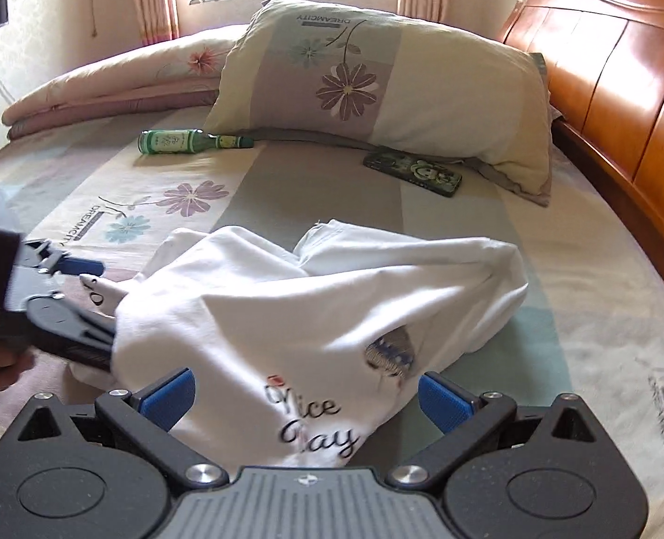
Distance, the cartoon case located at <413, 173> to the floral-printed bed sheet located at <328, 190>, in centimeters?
15.1 cm
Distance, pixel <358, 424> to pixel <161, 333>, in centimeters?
12.8 cm
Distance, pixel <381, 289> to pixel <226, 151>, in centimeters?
49.6 cm
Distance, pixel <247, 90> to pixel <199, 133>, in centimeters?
12.6 cm
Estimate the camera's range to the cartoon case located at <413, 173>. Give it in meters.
0.549 m
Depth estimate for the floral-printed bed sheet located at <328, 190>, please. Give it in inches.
20.1 in
